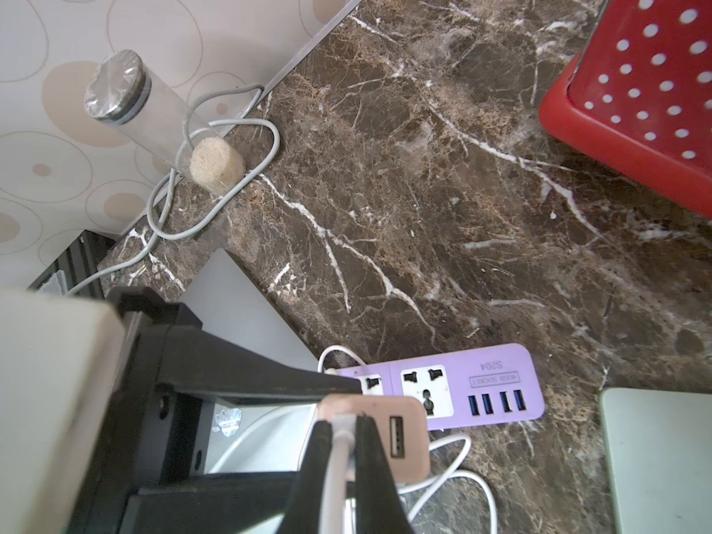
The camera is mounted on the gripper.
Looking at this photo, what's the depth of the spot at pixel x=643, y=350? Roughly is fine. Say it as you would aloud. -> two hundred thirty millimetres
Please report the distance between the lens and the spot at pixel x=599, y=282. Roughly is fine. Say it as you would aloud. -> two hundred forty-eight millimetres
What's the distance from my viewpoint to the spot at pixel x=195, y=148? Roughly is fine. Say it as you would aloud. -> three hundred thirty-six millimetres
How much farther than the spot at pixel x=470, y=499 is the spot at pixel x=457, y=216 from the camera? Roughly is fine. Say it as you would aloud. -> fifty-five millimetres
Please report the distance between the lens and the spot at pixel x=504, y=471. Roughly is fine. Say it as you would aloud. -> two hundred thirty-seven millimetres
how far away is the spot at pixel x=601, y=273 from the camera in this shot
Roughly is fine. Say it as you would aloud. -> two hundred forty-nine millimetres
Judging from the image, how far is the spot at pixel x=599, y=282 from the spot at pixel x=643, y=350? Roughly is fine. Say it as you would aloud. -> fifty-two millimetres
